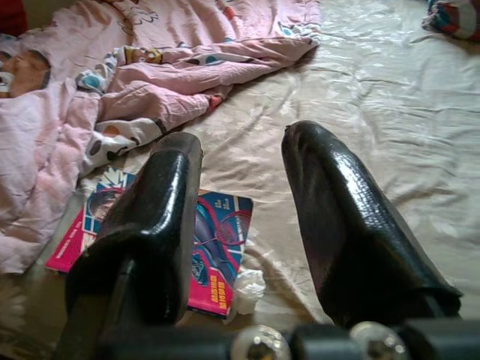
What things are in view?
Gripper fingers, printed booklet, crumpled white item, pink patterned blanket, pale sheet
How long is the small crumpled white paper near (247, 286) in actual size?
1.7 inches
What's the camera depth reading for the small crumpled white paper near (247, 286)?
12.2 inches
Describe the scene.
Two shiny black gripper fingers reach over a bed covered with a pale, cream-coloured sheet. A pink and blue printed booklet lies partly under the left finger, with a small crumpled white item beside it. A pink patterned blanket is bunched up at the upper left.
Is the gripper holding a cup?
No, there is no cup between the gripper's fingers.
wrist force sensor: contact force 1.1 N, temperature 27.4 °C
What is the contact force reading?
1.1 N
